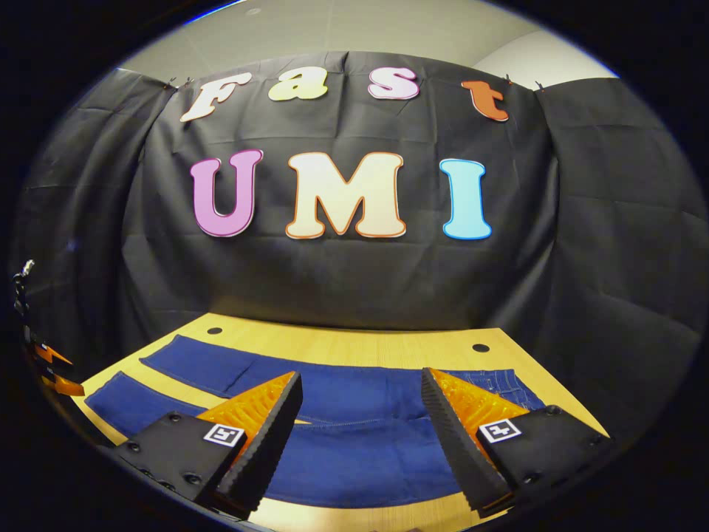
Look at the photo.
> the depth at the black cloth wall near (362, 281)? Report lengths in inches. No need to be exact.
~28 in
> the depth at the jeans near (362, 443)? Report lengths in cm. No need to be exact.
~29 cm
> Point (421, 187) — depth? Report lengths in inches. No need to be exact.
~27 in
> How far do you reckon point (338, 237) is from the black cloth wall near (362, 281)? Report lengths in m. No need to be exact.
~0.16 m
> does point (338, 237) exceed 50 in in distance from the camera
no
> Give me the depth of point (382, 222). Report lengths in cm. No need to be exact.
~69 cm
